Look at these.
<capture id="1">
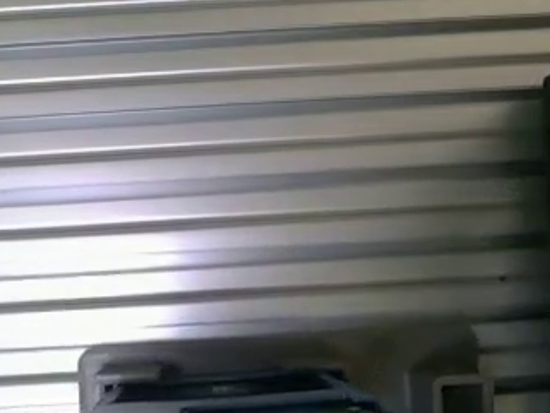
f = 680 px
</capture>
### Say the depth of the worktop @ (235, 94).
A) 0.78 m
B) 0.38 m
B) 0.38 m

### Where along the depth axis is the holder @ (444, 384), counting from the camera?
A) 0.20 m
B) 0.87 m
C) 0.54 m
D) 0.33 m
D) 0.33 m

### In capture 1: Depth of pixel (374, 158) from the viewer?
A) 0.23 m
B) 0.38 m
B) 0.38 m

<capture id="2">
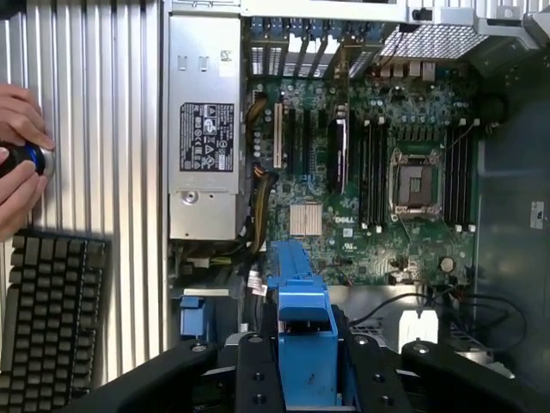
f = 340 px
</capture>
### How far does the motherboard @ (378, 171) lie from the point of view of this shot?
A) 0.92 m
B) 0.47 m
B) 0.47 m

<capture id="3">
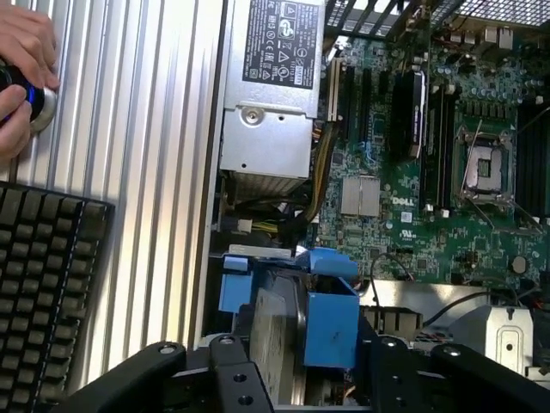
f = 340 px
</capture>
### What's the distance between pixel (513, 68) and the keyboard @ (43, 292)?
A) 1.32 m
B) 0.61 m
B) 0.61 m

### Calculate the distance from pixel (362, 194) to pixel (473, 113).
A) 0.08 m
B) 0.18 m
B) 0.18 m

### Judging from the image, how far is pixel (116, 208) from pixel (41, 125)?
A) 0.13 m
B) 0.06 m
A) 0.13 m

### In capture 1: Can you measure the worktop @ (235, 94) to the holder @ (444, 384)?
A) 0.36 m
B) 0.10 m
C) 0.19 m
C) 0.19 m

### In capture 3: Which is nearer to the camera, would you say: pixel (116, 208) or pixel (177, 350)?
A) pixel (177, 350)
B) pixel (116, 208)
A) pixel (177, 350)

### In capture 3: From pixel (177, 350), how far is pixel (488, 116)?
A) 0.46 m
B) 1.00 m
A) 0.46 m

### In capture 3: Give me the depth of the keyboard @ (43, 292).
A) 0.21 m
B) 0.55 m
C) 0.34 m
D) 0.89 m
C) 0.34 m

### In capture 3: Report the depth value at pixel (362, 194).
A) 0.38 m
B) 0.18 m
A) 0.38 m

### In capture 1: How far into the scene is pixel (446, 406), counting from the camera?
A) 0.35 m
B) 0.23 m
A) 0.35 m

